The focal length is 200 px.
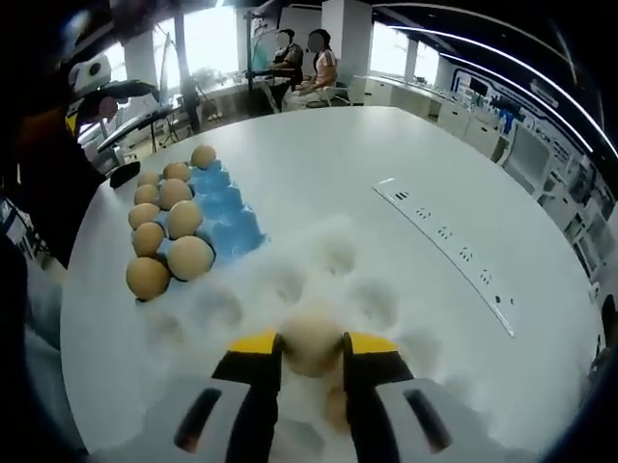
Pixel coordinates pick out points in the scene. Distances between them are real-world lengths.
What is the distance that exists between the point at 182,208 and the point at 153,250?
0.050m

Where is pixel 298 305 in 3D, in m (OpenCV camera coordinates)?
(-0.009, 0.047, 0.136)

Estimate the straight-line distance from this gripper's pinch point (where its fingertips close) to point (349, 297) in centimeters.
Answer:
2.4

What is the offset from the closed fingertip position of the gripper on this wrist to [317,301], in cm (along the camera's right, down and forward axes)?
(-0.7, -1.1, 1.0)

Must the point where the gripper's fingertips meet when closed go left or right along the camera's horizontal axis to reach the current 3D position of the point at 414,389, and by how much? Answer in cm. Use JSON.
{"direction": "right", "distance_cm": 2.3}

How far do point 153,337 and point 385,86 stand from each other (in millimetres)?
3176

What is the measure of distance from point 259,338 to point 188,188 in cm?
19.1

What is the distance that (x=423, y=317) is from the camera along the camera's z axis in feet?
0.503

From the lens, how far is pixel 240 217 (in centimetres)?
19.3

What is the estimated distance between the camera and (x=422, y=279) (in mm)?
182

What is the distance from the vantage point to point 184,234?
0.163 m

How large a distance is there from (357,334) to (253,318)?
0.071 m

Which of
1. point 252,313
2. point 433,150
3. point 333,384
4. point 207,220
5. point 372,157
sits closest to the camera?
point 333,384

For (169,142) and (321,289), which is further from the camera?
(169,142)

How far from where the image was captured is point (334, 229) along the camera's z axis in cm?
18.1

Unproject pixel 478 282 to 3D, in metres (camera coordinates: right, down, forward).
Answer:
(0.196, 0.052, 0.175)

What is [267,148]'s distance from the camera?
14.14 inches

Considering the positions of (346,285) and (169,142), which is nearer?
(346,285)

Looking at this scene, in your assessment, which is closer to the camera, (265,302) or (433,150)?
(265,302)

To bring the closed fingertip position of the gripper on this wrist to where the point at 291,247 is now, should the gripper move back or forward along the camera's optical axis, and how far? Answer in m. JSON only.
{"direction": "forward", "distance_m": 0.039}

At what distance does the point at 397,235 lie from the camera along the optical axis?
0.219 meters

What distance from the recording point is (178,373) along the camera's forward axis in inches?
3.71

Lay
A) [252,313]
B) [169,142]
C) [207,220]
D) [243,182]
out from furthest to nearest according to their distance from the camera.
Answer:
1. [169,142]
2. [243,182]
3. [207,220]
4. [252,313]

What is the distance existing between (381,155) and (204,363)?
403mm

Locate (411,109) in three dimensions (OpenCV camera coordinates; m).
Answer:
(1.572, -2.008, 2.437)

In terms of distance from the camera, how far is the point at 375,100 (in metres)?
2.422

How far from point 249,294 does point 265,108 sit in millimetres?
2120
